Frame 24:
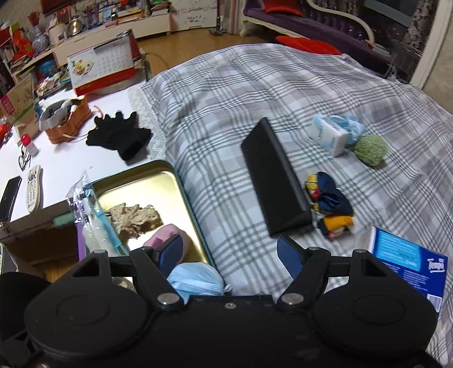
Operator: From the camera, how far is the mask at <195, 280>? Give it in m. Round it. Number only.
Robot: 0.25
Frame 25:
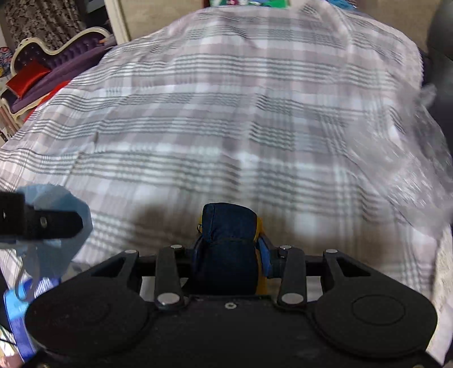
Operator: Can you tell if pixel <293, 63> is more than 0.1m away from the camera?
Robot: yes
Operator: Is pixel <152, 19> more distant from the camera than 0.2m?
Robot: yes
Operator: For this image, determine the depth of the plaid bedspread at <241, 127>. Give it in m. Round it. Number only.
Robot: 0.33
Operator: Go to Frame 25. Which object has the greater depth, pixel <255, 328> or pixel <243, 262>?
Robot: pixel <243, 262>
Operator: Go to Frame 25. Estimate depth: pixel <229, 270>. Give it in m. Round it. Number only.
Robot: 0.10
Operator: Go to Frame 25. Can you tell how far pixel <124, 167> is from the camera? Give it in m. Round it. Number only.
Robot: 0.28
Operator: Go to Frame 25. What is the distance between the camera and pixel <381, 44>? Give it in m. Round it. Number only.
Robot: 0.31
